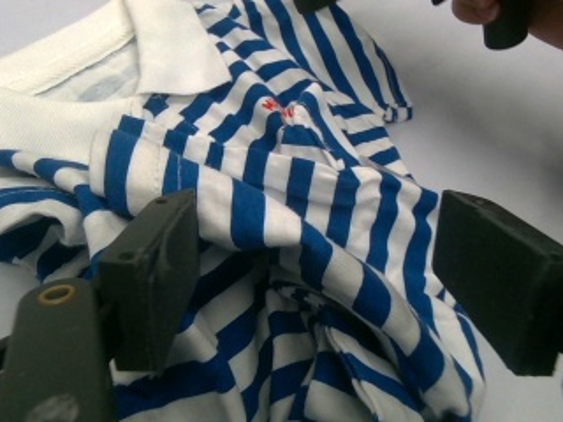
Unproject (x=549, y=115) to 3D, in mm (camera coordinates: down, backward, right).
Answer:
(-78, -311, 219)

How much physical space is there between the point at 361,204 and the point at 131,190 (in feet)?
0.35

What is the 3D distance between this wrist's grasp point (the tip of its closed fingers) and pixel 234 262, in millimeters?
44

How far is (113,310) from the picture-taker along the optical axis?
0.06 metres

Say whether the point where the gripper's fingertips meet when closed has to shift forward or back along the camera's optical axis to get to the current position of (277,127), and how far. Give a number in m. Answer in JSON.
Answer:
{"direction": "forward", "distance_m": 0.071}

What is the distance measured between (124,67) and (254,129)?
72mm

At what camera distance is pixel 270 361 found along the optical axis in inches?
5.02

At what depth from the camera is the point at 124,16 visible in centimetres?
20.4

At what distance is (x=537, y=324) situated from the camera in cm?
7.4

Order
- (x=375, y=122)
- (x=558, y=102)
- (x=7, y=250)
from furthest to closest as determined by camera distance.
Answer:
(x=558, y=102) → (x=375, y=122) → (x=7, y=250)

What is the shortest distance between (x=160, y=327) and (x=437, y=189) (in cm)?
19.8

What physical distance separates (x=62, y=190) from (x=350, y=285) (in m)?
0.10

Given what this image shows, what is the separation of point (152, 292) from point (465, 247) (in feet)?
0.24

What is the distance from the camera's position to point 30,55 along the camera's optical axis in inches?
6.90

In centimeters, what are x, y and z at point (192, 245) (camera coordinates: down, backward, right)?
(0.8, -8.8, -2.0)

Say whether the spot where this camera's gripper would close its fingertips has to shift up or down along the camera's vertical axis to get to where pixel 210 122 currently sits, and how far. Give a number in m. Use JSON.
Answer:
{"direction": "up", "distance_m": 0.046}

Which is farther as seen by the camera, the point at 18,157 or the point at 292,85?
the point at 292,85

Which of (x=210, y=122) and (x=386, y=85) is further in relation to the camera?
(x=386, y=85)

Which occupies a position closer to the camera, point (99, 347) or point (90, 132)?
point (99, 347)

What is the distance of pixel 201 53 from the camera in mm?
205

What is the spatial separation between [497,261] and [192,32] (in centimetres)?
19.4

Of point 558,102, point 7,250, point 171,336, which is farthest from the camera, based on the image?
point 558,102

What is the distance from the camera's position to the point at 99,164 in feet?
0.30

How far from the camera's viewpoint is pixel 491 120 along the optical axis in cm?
28.2

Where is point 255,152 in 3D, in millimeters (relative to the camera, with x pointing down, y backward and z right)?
(-24, -156, -10)

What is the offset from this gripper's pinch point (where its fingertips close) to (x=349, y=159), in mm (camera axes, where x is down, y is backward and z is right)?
(-28, -83, 26)

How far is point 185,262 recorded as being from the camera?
0.08 meters
